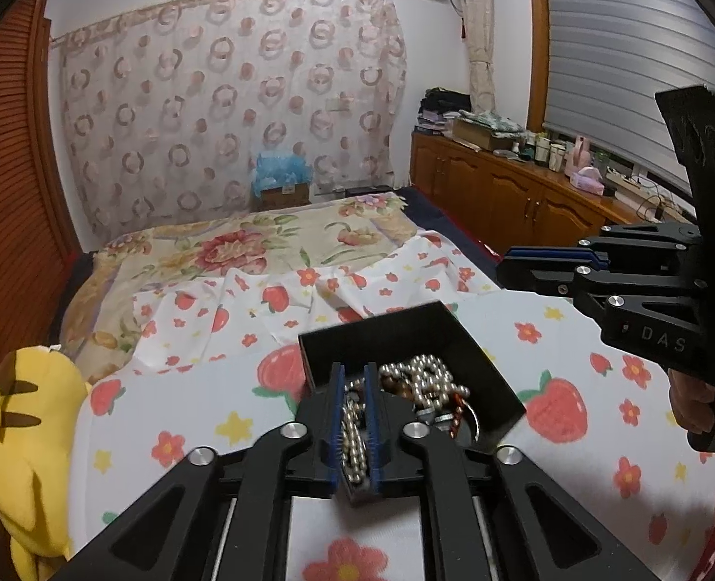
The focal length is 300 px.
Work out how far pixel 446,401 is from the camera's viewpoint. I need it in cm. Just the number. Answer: 22.0
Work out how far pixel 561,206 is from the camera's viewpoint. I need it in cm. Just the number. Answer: 110.2
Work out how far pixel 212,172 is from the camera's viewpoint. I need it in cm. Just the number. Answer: 164.1
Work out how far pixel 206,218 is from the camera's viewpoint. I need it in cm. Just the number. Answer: 178.8
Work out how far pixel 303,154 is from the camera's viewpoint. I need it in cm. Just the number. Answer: 182.7
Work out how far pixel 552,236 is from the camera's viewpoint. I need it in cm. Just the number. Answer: 119.1
